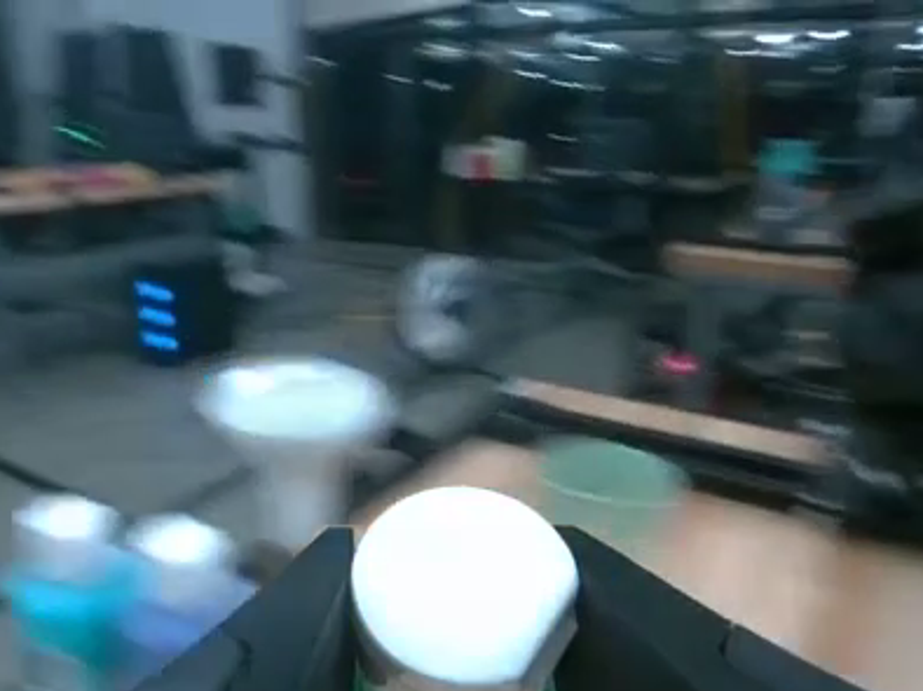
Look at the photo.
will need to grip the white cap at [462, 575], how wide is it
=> Looks like 0.025 metres.
